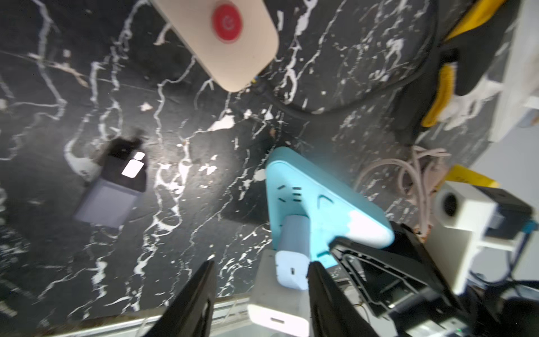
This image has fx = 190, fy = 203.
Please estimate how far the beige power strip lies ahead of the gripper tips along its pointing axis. 5.6 centimeters
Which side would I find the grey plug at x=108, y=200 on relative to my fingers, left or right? left
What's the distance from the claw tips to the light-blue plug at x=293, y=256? 5.8 centimeters
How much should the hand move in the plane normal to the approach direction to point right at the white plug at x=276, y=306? 1.1 centimeters right, 8.0 centimeters down
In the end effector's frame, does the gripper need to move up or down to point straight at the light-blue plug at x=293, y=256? down
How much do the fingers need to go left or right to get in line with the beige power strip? 1.9 centimeters left
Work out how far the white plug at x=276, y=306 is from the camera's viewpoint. 15.6 centimeters
